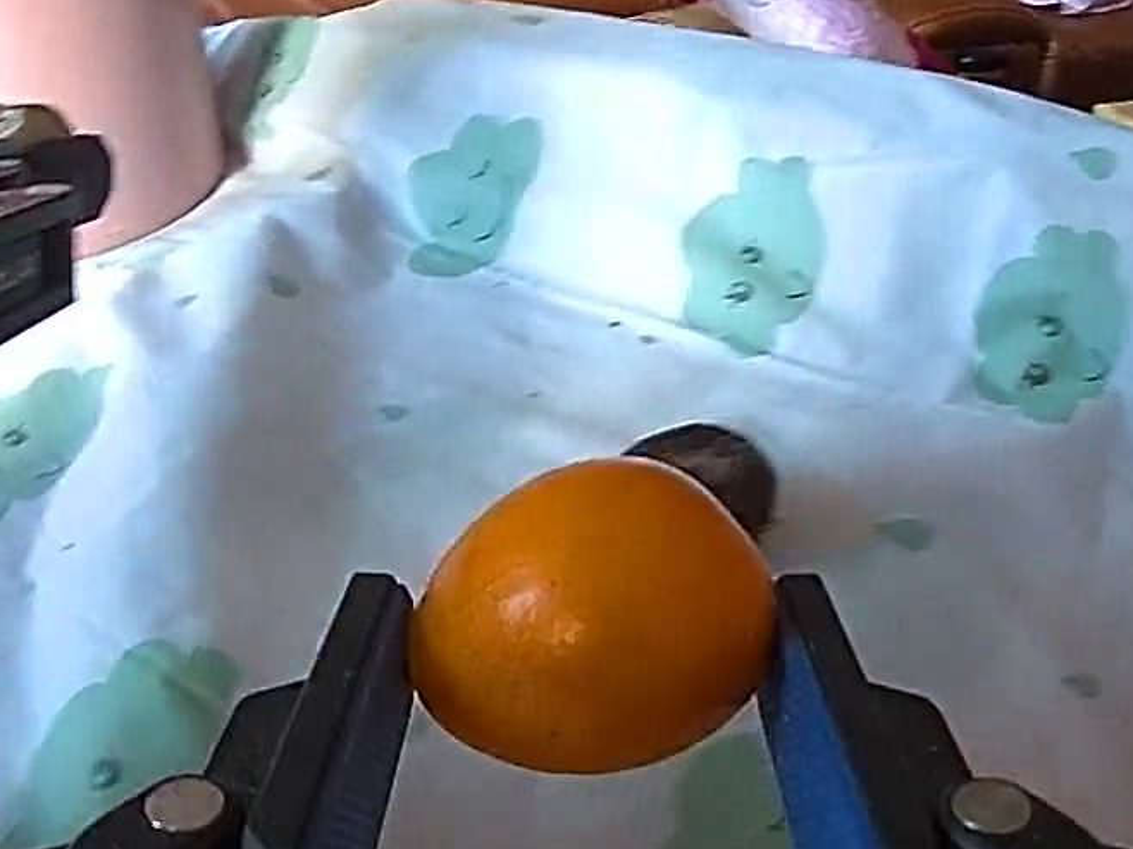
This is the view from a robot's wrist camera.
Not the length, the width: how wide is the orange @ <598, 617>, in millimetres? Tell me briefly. Something like 36 millimeters.
